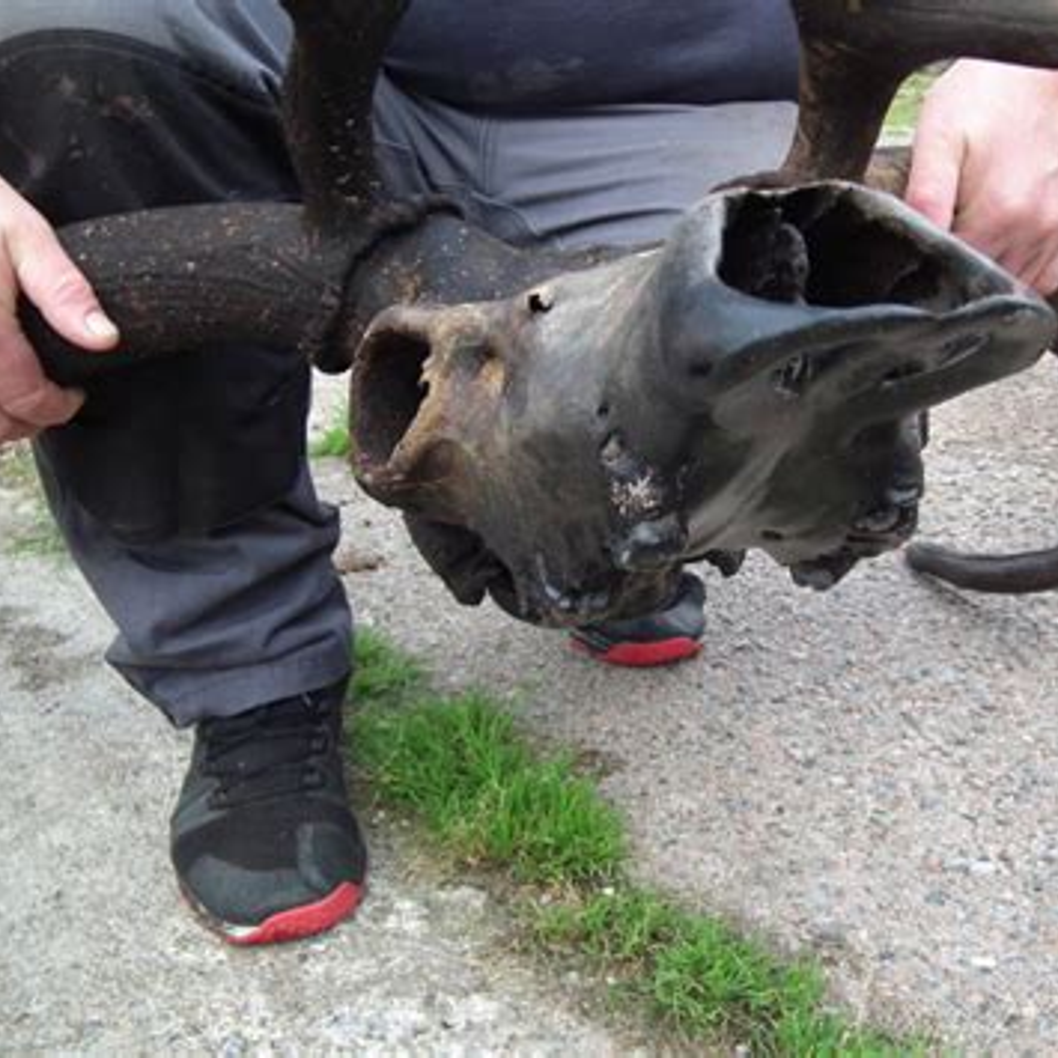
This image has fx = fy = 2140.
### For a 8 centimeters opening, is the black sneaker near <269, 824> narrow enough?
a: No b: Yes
a

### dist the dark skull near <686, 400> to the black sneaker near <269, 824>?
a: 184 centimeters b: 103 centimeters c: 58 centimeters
c

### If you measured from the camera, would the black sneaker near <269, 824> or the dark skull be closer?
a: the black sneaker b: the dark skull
b

